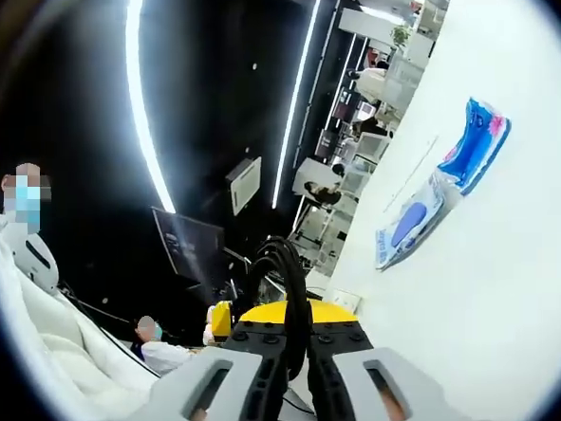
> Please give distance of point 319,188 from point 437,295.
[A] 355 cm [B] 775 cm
A
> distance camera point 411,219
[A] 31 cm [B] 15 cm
A
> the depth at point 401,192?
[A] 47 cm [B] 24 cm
A
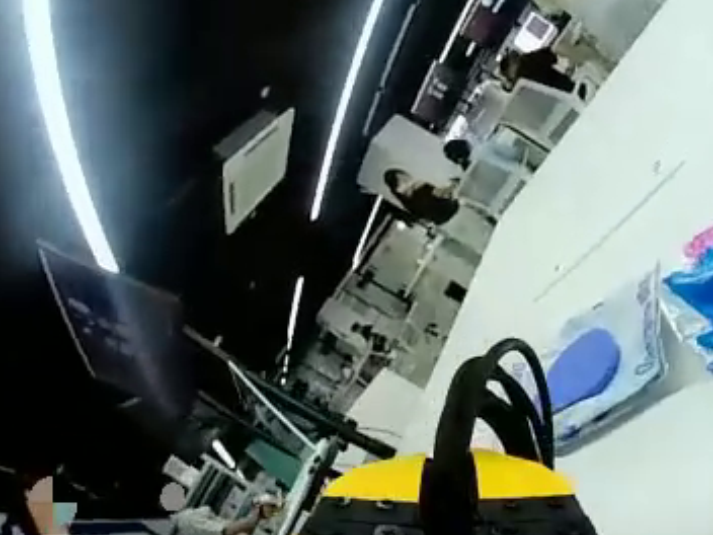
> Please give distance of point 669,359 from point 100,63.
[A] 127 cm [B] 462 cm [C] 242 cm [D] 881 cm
C
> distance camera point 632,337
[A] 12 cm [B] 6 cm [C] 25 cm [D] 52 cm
C
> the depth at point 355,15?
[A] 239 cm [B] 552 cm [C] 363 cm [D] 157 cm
C
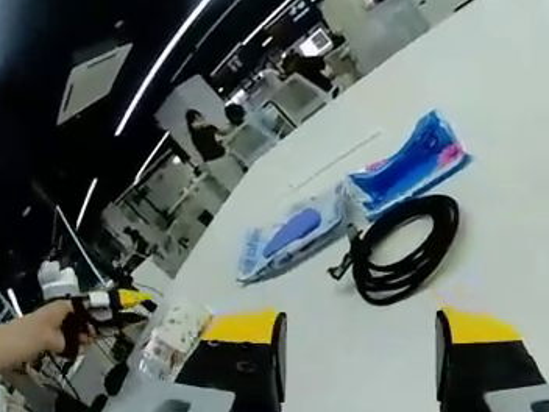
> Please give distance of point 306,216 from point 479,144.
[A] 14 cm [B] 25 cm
B
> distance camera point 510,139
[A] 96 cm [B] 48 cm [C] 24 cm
C
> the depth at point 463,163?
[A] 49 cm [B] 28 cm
B
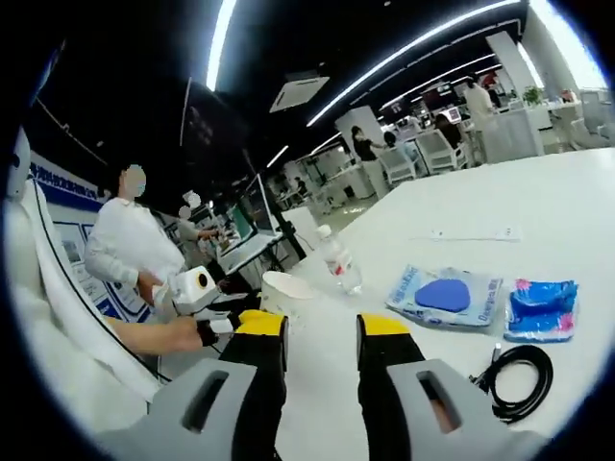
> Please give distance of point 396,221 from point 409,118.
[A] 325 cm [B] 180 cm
A
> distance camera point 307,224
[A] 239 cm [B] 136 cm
A
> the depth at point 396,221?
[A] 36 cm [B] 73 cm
B
